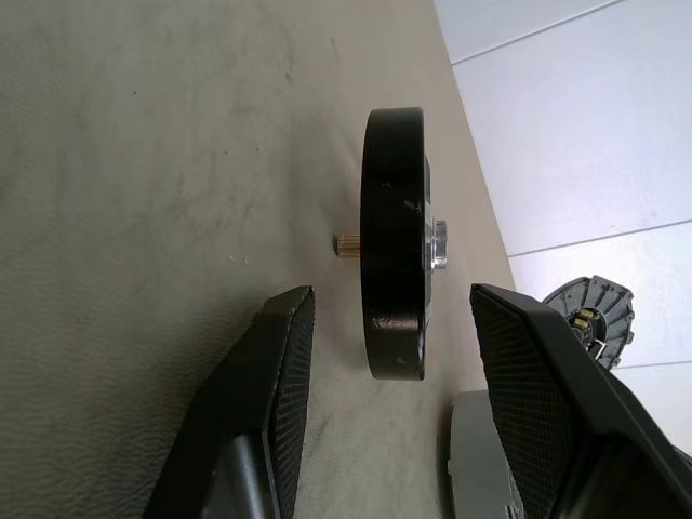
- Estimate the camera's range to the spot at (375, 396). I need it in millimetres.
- ~148 millimetres
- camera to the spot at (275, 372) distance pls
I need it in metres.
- ~0.07 metres
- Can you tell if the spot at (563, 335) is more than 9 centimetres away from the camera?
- no
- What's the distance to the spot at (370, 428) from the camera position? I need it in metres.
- ~0.14 metres
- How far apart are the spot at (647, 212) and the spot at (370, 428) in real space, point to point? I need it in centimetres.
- ~80 centimetres
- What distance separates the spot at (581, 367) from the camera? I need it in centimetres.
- ~6 centimetres
